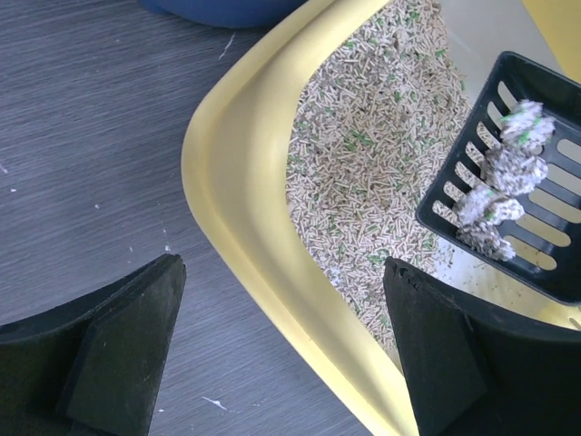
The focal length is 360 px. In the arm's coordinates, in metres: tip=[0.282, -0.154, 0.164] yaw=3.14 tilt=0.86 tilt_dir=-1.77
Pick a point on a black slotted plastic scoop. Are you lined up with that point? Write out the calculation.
Black slotted plastic scoop: at (527, 79)
Spot straight below the gripper: (243, 235)
Gap right in the picture ≈ 0.125 m
Gap up in the picture ≈ 0.087 m
Picture right, in the arm's axes = (cos(yaw), sin(yaw)) = (cos(3.14), sin(3.14)) = (-1.000, 0.002)
Picture up, in the arm's axes = (-sin(yaw), cos(yaw)) = (-0.002, -1.000)
Move = gap right · picture right + gap up · picture up = 0.125 · (-1.000, 0.002) + 0.087 · (-0.002, -1.000) = (-0.125, -0.087) m
Goal = tip + move = (0.282, -0.154) + (-0.125, -0.087) = (0.157, -0.241) m
Distance to move = √((-0.125)² + (-0.087)²) = 0.152 m
Lined up (within 0.02 m)? 0.152 ≥ 0.02, so no
